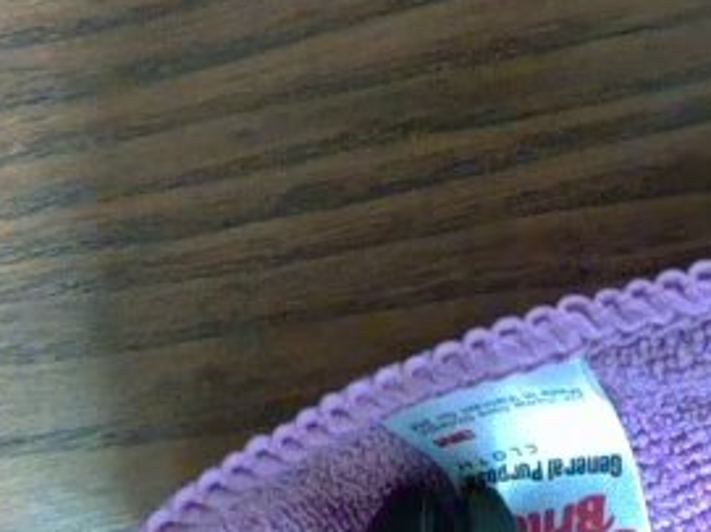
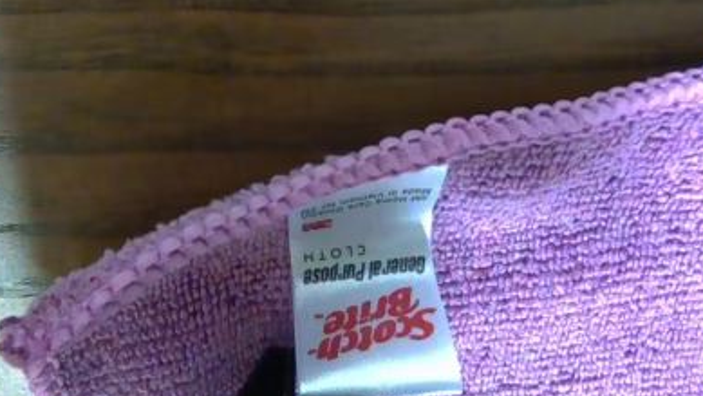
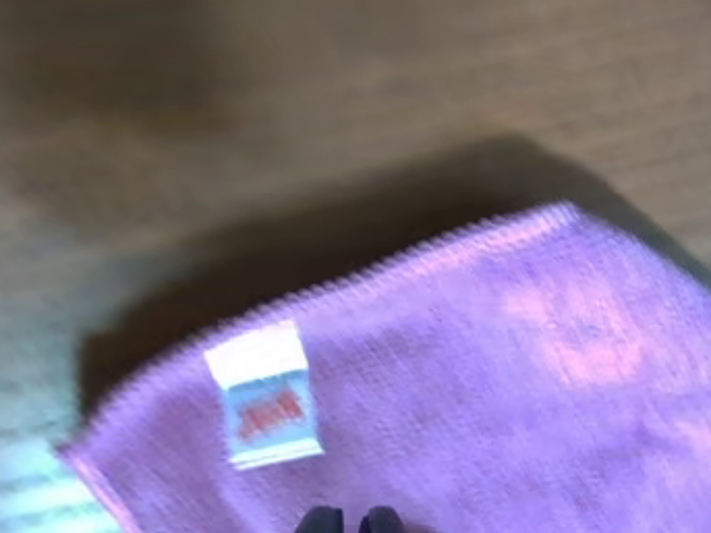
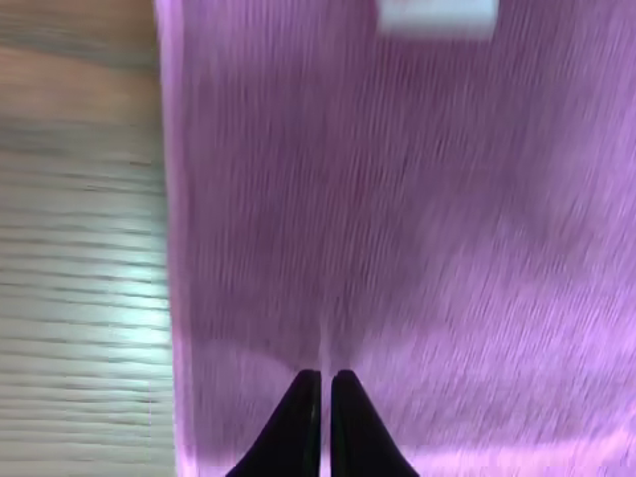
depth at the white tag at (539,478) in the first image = 9.0cm
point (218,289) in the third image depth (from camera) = 15.2cm
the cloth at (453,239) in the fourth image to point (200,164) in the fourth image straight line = 5.6cm
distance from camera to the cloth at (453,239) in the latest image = 9.4cm
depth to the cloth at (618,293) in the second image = 9.9cm
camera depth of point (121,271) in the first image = 9.5cm
